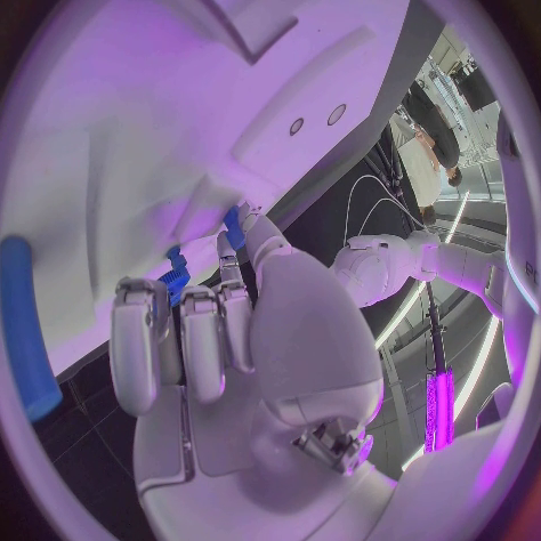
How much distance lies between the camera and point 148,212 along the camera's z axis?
2.73 inches

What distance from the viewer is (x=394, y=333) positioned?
8.022 feet

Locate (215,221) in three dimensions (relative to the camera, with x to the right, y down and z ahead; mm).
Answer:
(-50, -35, 131)

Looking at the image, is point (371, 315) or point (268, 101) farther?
point (371, 315)

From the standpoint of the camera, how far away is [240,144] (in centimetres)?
8.1

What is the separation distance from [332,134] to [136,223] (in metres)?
0.193

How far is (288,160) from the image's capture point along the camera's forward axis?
0.439 feet

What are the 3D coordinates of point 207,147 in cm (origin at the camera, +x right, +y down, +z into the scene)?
(-3.3, -5.2, 6.7)

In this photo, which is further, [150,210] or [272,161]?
[272,161]

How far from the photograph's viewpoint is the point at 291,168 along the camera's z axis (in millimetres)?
155

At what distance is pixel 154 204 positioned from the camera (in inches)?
2.72

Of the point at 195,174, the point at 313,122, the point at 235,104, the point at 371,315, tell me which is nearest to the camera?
the point at 235,104

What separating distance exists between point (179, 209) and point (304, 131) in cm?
10.8

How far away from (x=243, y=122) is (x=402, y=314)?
278.9 cm

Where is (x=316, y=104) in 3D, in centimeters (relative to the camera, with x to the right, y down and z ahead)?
(3.3, -9.2, 8.0)

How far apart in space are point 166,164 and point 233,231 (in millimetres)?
73

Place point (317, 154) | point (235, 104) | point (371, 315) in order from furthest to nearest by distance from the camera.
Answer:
point (371, 315), point (317, 154), point (235, 104)

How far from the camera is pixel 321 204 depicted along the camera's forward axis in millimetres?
660

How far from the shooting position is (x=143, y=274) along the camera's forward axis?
0.109 metres

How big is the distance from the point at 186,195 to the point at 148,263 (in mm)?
63

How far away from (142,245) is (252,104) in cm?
10.0

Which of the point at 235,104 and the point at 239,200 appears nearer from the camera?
the point at 235,104

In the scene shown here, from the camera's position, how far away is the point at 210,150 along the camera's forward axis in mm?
70
